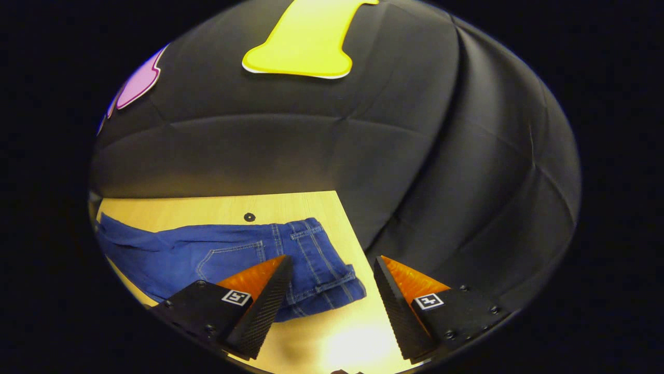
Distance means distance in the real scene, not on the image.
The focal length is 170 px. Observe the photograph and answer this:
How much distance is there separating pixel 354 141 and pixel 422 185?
0.249 m

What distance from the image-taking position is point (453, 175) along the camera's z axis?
13.06 inches

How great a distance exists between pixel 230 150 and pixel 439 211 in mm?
511

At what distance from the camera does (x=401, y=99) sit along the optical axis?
10.19 inches

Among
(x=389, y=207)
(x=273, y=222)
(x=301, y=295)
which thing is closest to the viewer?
(x=301, y=295)

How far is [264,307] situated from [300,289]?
0.120 meters

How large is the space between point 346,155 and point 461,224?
13.99 inches

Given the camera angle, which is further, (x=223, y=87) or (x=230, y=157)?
(x=230, y=157)

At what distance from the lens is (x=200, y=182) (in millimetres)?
275

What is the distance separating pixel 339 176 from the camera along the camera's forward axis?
37.7cm

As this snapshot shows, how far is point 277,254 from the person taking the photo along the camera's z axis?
219 mm

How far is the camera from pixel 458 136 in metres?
0.293

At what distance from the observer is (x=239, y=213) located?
311mm

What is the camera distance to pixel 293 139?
11.12 inches

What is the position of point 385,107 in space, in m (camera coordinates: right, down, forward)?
(0.100, -0.180, 0.268)

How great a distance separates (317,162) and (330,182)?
6.9 cm

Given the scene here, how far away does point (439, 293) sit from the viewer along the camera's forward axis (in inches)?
2.50

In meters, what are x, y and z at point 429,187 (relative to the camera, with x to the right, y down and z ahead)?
(0.263, -0.013, 0.396)

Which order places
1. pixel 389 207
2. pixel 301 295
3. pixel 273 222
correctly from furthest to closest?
1. pixel 389 207
2. pixel 273 222
3. pixel 301 295

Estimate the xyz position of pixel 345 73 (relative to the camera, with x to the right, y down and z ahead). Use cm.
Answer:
(2.0, -21.2, 20.1)

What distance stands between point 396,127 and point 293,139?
0.209m

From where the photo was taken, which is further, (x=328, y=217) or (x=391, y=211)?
(x=391, y=211)
